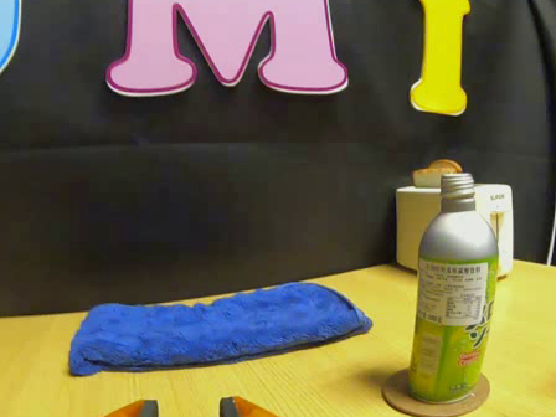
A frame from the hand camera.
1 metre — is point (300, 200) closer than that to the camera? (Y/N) Y.
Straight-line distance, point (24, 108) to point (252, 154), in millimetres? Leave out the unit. 326
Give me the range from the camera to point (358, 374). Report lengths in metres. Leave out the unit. 0.349
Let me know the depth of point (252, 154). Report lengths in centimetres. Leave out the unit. 57.4
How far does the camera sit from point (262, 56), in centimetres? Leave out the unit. 53.8
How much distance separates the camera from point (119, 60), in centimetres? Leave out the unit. 45.3
